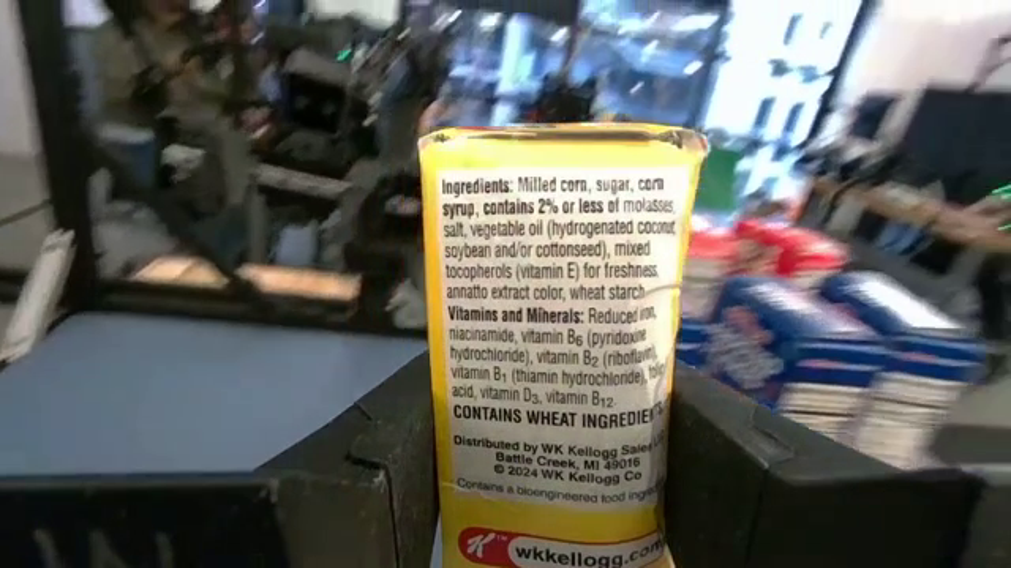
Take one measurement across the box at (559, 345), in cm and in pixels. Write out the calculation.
True size ~ 3.6 cm
Edges: (428, 345), (675, 345)
Apparent size = 675 - 428 = 247 px
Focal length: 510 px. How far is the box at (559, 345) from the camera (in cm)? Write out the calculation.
Distance from the camera = focal length * true size / apparent size = 510 * 3.6 / 247 = 7.4 cm
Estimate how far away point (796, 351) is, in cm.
21.9
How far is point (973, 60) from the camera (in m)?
3.21
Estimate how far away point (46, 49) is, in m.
0.51
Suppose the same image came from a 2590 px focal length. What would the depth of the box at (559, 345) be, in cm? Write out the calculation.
Distance from the camera = focal length * true size / apparent size = 2590 * 3.6 / 247 = 37.7 cm
